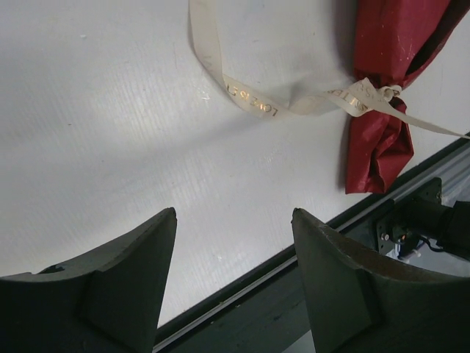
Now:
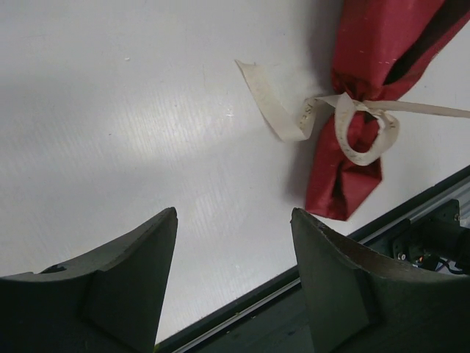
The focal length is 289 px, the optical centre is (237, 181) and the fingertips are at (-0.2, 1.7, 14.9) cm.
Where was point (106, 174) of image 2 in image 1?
[68, 169]
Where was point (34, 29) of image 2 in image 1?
out of view
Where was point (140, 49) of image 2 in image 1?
[98, 24]
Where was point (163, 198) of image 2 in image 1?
[135, 191]
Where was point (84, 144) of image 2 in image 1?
[40, 136]
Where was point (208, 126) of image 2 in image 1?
[182, 111]
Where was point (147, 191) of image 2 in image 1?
[118, 185]
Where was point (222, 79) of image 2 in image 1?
[195, 58]
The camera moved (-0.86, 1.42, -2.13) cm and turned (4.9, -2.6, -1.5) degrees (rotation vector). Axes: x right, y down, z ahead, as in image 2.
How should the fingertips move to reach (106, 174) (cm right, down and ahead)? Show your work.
Same point in image 1: (68, 169)
Lens distortion: small
With the camera's turn undone = (68, 169) rotated by (-4.9, 2.6, 1.5) degrees = (85, 190)
Shift in x = 85 − 106 = -21 px
Pixels from centre = 85 − 237 = -152 px
Depth = (focal length × move right − pixels from centre × move ahead) ÷ shift = (289 × (-0.86) − (-152) × (-2.13)) ÷ (-21) = (-248.54 − 323.76) ÷ (-21) = -572.3 ÷ (-21) = 27.3 cm
Right of the camera = (x − centre x) × depth ÷ focal length = (106 − 237) × 27.3 ÷ 289 = -12.4 cm
Down from the camera = (y − centre y) × depth ÷ focal length = (174 − 181) × 27.3 ÷ 289 = -0.7 cm
From the fingertips = (right, down, depth) − fingertips = (-12.4, -0.7, 27.3) − (-0.2, 1.7, 14.9) = (-12.2, -2.4, 12.4) cm
If I closed now, would that point be between the fingertips? no
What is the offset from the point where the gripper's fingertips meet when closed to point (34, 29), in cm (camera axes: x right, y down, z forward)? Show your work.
Same point in image 1: out of view, so can't triangulate
Depth by eye ≈ 23.6 cm
Right of the camera ≈ -16.8 cm
Down from the camera ≈ -12.6 cm
From the fingertips = (right, down, depth) − fingertips = (-16.8, -12.6, 23.6) − (-0.2, 1.7, 14.9) = (-16.6, -14.3, 8.7) cm
If I closed now, would that point be between the fingertips? no
